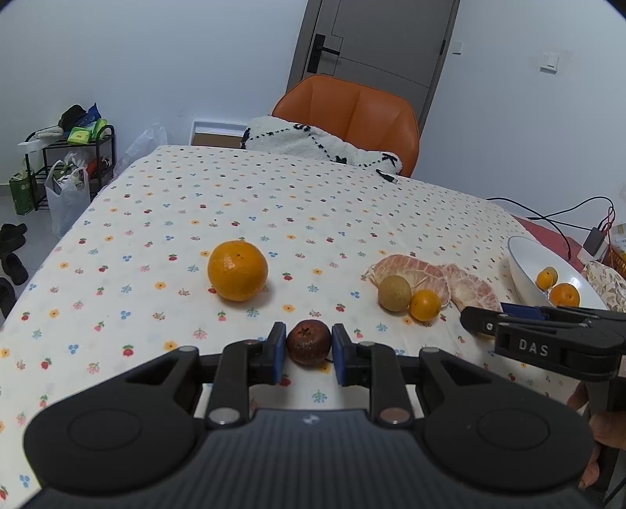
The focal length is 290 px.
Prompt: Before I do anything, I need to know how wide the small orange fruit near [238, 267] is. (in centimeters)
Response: About 3.7 cm, judging by the image.

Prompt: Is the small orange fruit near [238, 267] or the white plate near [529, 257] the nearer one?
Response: The small orange fruit.

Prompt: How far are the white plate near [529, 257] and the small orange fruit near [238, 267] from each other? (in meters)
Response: Best guess: 0.372 m.

